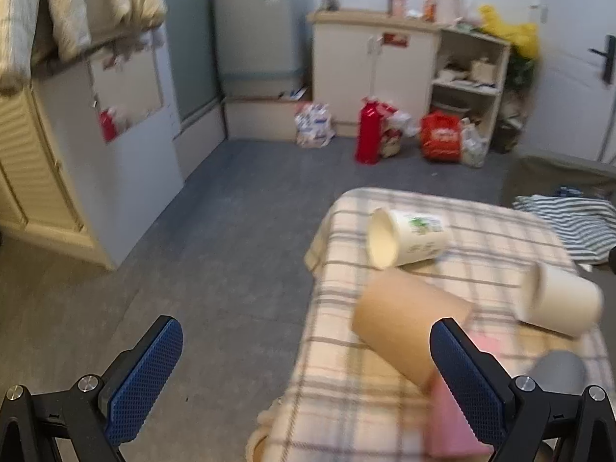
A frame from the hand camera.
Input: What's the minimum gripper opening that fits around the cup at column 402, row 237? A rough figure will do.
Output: Looks like 58 mm.
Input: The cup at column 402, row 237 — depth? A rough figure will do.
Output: Estimated at 307 mm.
